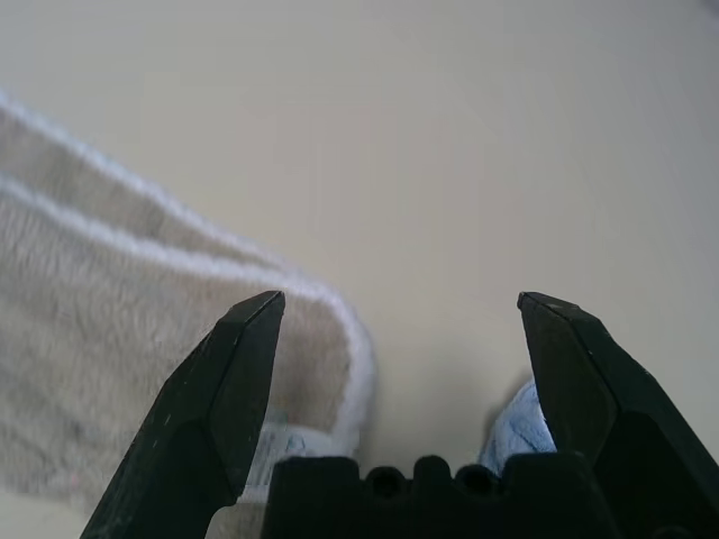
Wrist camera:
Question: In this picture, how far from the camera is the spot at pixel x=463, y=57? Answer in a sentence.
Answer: I'd say 35.2 cm.

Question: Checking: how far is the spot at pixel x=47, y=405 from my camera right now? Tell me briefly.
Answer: Around 15.0 cm.

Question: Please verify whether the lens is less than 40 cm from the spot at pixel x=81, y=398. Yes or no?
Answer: yes

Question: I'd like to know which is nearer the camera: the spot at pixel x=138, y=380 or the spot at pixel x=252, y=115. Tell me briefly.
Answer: Closer: the spot at pixel x=138, y=380

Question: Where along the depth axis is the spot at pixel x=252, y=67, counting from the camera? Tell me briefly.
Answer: 25.8 cm.

